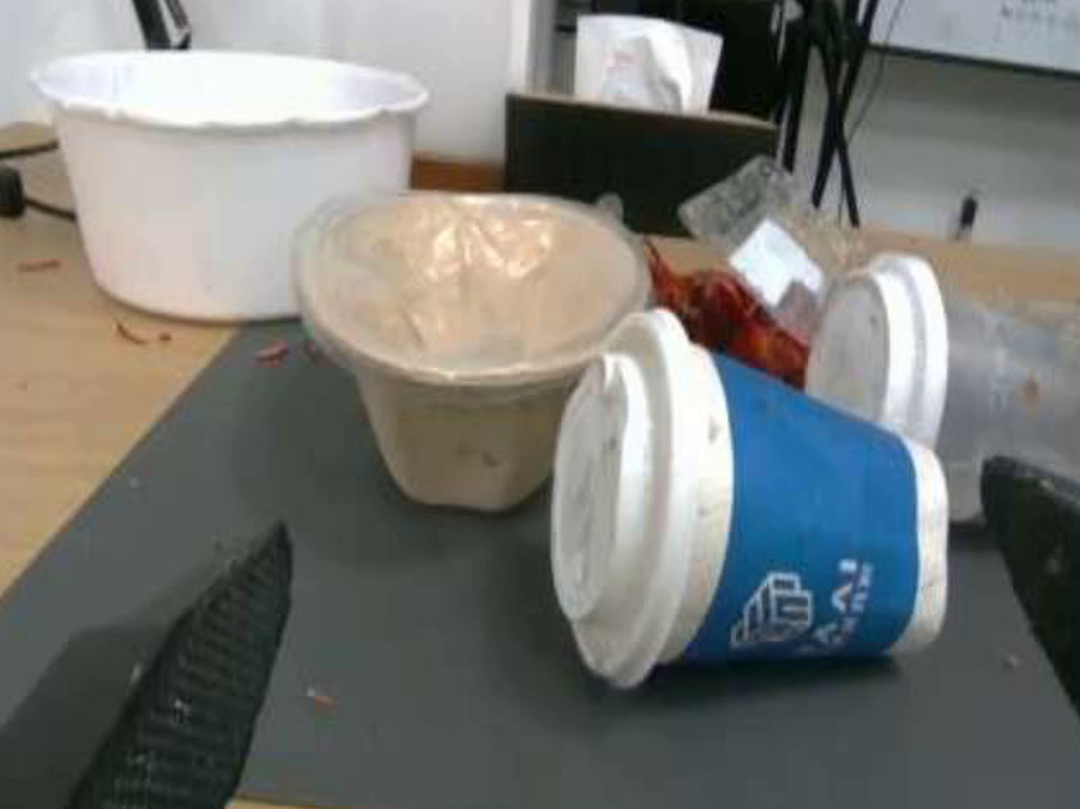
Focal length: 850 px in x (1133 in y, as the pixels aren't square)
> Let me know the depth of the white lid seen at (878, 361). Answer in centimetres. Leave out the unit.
32.8
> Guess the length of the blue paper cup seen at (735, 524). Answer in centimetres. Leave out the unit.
13.0
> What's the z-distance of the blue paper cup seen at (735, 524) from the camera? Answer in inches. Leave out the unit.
9.3
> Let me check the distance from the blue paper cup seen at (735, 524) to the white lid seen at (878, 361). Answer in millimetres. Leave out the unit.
127
